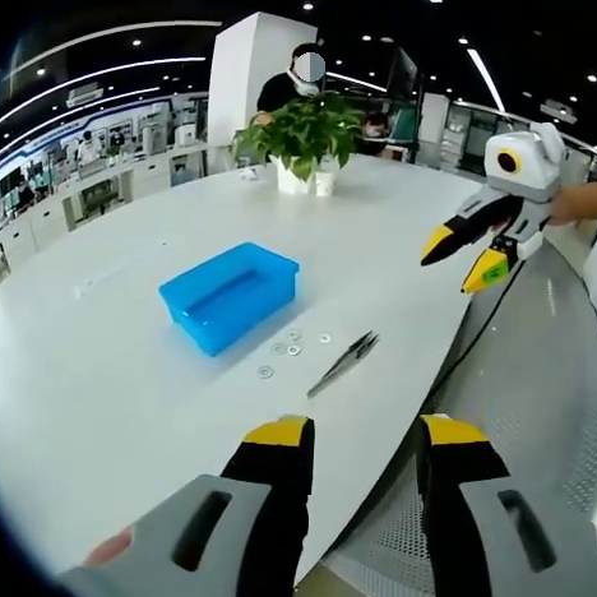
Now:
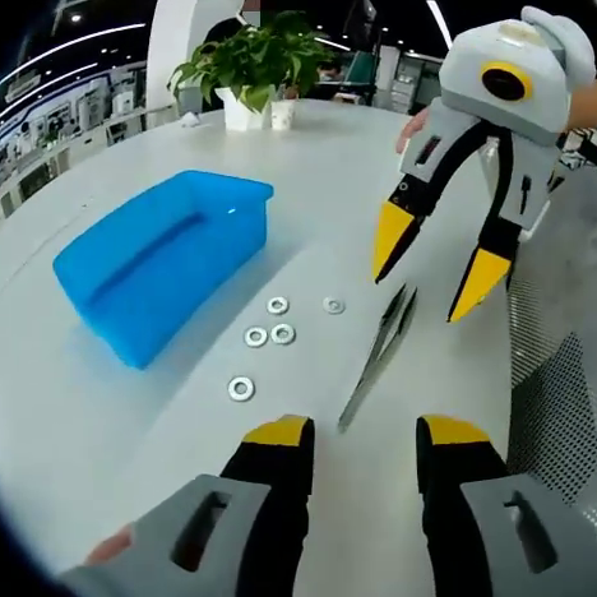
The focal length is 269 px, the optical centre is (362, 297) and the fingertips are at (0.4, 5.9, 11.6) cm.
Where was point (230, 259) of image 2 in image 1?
[270, 306]
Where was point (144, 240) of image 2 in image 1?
[217, 284]
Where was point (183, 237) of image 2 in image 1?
[242, 286]
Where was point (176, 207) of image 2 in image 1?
[239, 265]
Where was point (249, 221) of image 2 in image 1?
[283, 285]
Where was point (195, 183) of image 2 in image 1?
[252, 253]
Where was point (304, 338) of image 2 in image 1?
[304, 354]
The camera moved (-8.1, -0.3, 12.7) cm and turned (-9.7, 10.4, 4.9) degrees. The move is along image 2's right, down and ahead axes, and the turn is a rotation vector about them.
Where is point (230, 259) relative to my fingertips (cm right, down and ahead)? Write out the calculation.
Same point in image 1: (270, 306)
Lens distortion: too large to triangulate
Estimated depth: about 18.1 cm
Right of the camera: about -9.7 cm
Down from the camera: about -2.8 cm
From the fingertips = (right, down, depth) - fingertips = (-9.7, -2.8, 18.1) - (0.4, 5.9, 11.6) = (-10.1, -8.7, 6.5) cm
Between the fingers? no
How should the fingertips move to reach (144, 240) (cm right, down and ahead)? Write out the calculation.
Same point in image 1: (217, 284)
Lens distortion: too large to triangulate
Estimated depth: about 18.6 cm
Right of the camera: about -20.2 cm
Down from the camera: about -5.3 cm
From the fingertips = (right, down, depth) - fingertips = (-20.2, -5.3, 18.6) - (0.4, 5.9, 11.6) = (-20.6, -11.2, 7.0) cm
Between the fingers? no
